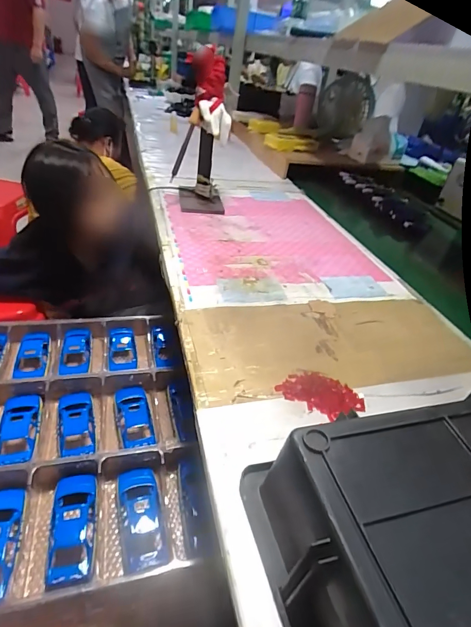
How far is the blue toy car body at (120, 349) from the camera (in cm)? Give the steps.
Endpoints: (122, 327), (122, 370)
Actual size ≈ 7.9 cm
Apparent size = 370 - 327 = 43 px
Focal length ≈ 370 px
Distance = focal length * actual size / apparent size = 370 * 7.9 / 43 = 68.0 cm
